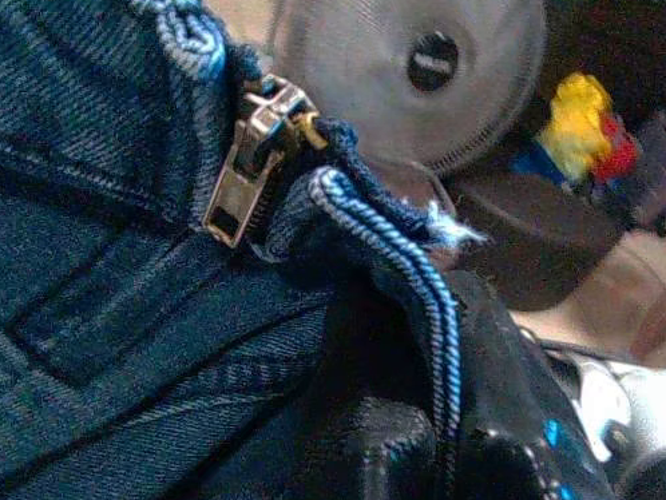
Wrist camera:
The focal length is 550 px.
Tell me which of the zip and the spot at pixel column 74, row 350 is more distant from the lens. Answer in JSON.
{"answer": "spot at pixel column 74, row 350"}
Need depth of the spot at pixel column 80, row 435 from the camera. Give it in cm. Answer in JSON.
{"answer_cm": 10.5}
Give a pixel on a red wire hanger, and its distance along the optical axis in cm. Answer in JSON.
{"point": null, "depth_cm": null}
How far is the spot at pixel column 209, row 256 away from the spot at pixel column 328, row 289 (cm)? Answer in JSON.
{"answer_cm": 2.4}
